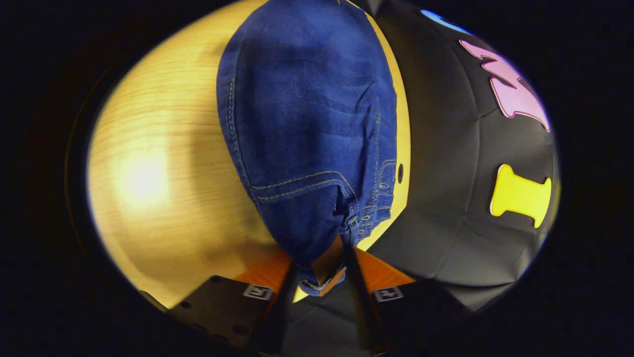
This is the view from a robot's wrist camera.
Distance of the spot at (x=384, y=209) from camera < 20 cm?
Answer: No.
Tell me the distance between the camera and the spot at (x=418, y=162). (Unit: centimeters)
Answer: Approximately 42.3 cm.
The spot at (x=438, y=127) — depth, in centimeters?
Answer: Around 33.1 cm.
